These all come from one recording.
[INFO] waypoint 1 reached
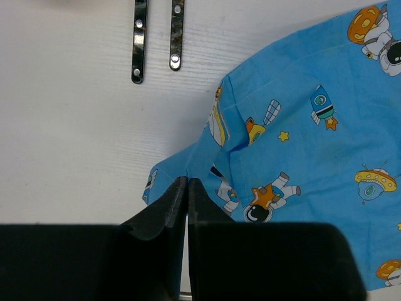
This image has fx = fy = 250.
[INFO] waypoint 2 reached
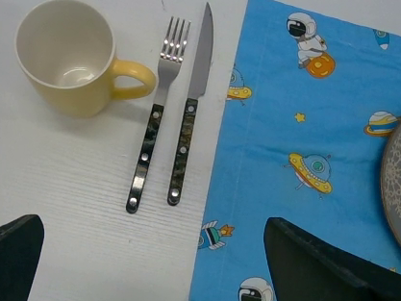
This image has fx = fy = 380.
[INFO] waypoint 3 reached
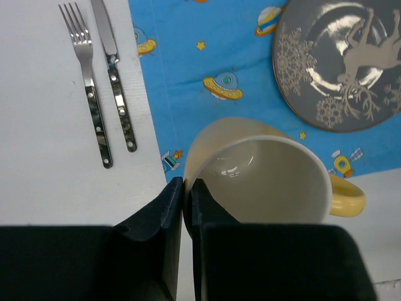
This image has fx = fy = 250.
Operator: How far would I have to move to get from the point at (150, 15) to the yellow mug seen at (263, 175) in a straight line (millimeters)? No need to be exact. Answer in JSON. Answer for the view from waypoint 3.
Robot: {"value_mm": 258}
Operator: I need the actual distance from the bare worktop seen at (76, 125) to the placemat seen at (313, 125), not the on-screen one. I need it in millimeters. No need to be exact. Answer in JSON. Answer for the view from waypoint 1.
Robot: {"value_mm": 267}
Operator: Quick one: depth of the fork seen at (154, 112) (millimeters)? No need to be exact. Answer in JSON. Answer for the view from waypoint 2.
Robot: {"value_mm": 393}
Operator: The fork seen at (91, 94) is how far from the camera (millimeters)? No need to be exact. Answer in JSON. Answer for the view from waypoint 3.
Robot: {"value_mm": 324}
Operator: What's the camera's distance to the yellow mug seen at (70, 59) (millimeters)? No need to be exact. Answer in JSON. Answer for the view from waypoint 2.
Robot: {"value_mm": 378}
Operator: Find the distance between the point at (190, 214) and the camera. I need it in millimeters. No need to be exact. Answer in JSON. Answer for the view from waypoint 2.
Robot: {"value_mm": 380}
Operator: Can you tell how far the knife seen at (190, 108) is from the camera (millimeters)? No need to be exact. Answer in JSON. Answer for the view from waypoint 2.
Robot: {"value_mm": 406}
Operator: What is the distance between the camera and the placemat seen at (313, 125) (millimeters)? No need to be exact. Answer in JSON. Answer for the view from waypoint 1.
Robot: {"value_mm": 273}
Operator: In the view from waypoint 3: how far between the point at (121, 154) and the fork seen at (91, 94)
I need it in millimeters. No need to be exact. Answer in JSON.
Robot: {"value_mm": 90}
